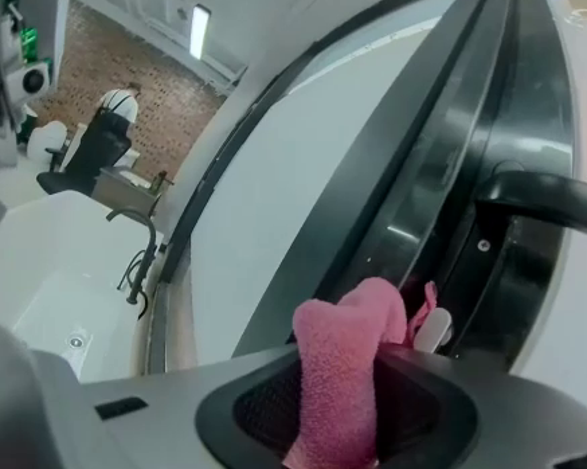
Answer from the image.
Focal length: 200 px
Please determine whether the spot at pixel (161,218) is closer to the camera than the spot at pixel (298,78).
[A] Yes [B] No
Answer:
B
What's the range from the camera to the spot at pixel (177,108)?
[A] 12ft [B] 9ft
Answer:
B
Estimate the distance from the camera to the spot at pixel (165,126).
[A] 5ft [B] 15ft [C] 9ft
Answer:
C
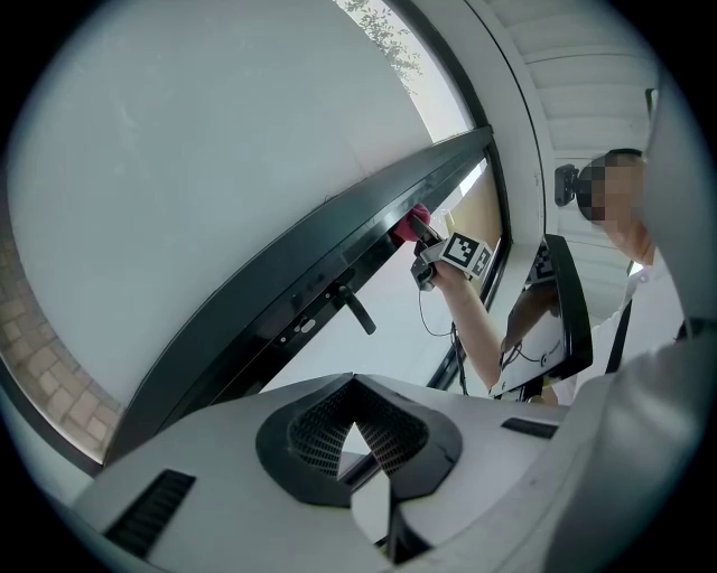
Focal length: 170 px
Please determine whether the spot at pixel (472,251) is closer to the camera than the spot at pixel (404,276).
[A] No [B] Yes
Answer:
B
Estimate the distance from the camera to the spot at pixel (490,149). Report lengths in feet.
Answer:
2ft
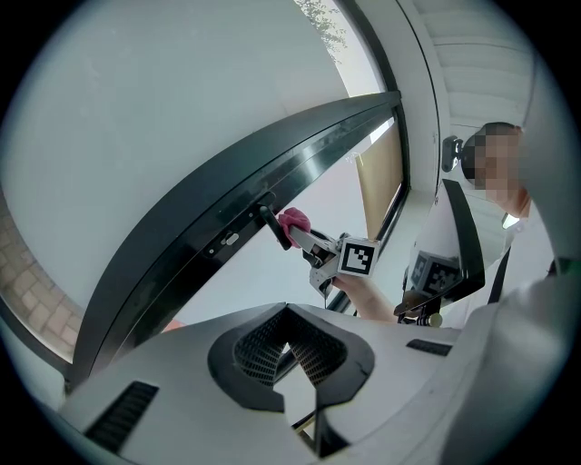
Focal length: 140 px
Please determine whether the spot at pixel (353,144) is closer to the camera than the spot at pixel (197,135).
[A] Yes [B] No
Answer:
B
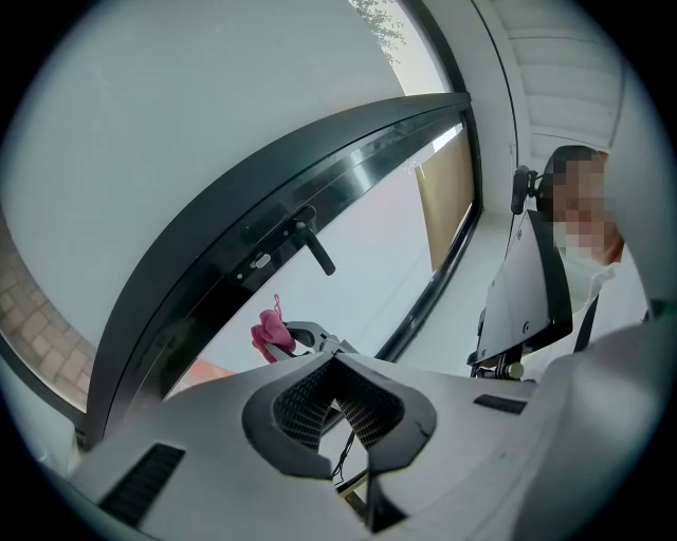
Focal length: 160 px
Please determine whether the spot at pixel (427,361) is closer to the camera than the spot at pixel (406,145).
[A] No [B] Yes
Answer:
A
